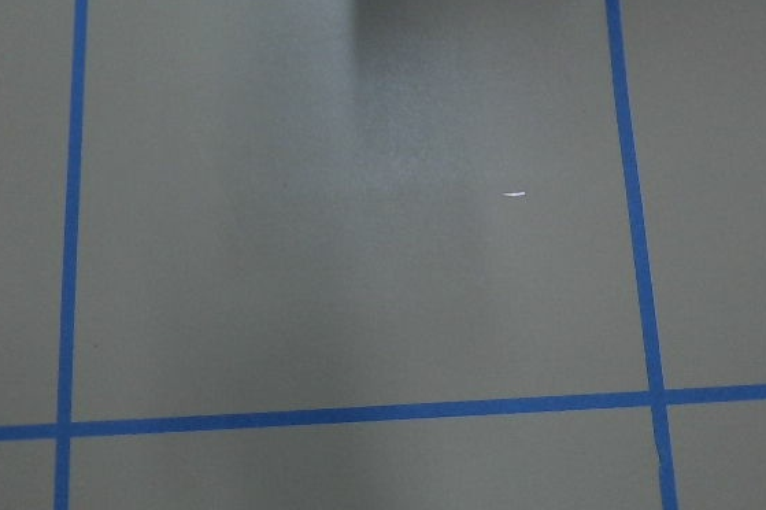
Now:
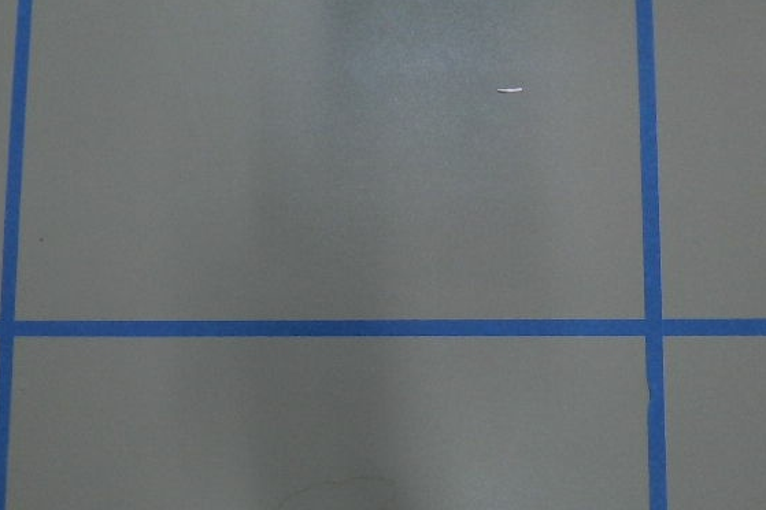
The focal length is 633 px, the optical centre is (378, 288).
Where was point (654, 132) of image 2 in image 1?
[642, 225]
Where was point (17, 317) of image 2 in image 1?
[72, 419]
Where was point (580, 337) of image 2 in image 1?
[593, 411]
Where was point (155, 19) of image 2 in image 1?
[195, 143]
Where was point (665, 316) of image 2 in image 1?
[667, 386]
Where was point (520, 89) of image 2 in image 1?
[522, 193]
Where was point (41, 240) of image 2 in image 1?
[95, 346]
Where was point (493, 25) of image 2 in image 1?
[495, 138]
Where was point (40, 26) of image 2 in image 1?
[90, 153]
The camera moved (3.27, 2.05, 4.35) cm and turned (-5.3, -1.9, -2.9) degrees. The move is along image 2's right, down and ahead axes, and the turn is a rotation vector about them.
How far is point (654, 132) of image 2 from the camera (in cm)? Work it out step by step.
In image 1: (642, 225)
Lens distortion: small
Corrected for the turn = (642, 225) rotated by (5.3, 1.9, 2.9) degrees = (675, 178)
Parallax in y = 178 − 132 = 46 px
Pixels from centre = 178 − 288 = -110 px
Depth = (focal length × move down − pixels from centre × move ahead) ÷ parallax = (633 × 2.05 − (-110) × 4.35) ÷ 46 = (1297.65 − (-478.5)) ÷ 46 = 1776.15 ÷ 46 = 38.6 cm
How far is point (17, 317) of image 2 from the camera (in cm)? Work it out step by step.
In image 1: (72, 419)
Lens distortion: small
Corrected for the turn = (72, 419) rotated by (5.3, 1.9, 2.9) degrees = (97, 343)
Parallax in x = 97 − 17 = 80 px
Pixels from centre = 97 − 378 = -281 px
Depth = (focal length × move right − pixels from centre × move ahead) ÷ parallax = (633 × 3.27 − (-281) × 4.35) ÷ 80 = (2069.91 − (-1222.35)) ÷ 80 = 3292.26 ÷ 80 = 41.2 cm
